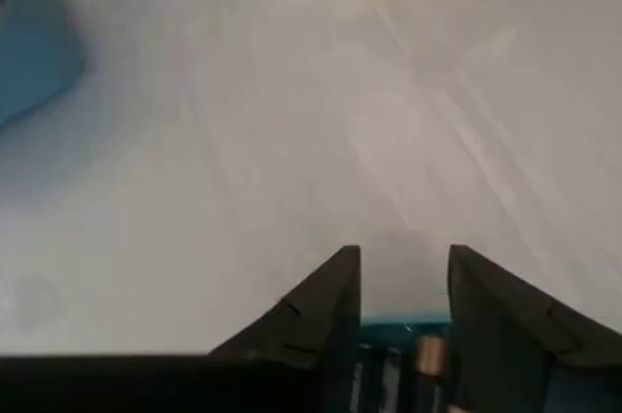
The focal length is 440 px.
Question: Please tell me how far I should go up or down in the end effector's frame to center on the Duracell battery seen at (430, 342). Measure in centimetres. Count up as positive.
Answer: -7.5

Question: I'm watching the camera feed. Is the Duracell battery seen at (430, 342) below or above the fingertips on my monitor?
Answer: below

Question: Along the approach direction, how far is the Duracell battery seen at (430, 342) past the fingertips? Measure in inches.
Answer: 2.5

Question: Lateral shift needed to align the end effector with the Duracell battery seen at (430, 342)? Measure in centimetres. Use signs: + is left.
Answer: -1.7

